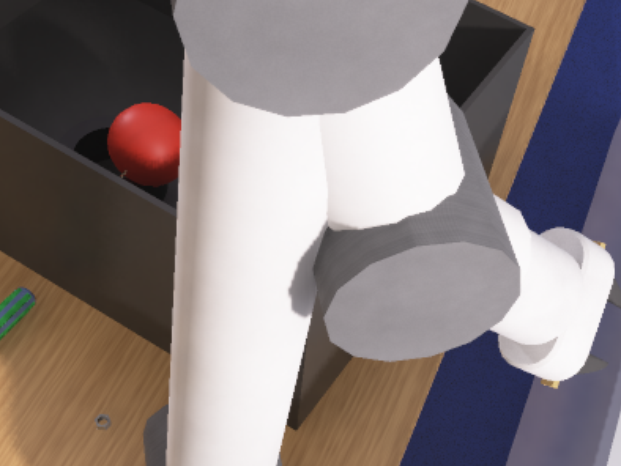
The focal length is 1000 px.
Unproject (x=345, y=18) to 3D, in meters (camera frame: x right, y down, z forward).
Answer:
(0.013, -0.077, 0.365)

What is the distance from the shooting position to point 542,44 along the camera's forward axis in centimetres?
131.5

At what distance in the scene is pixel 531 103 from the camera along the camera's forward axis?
124.2 centimetres

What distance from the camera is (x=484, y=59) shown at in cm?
103.7

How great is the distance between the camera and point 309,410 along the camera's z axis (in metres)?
0.937

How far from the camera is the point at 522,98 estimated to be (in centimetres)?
124.6

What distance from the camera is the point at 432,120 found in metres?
0.453

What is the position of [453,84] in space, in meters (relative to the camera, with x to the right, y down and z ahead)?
(0.155, -0.161, 1.084)

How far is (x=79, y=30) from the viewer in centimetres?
125.7

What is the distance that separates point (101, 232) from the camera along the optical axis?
2.917 ft

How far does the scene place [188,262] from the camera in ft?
1.717
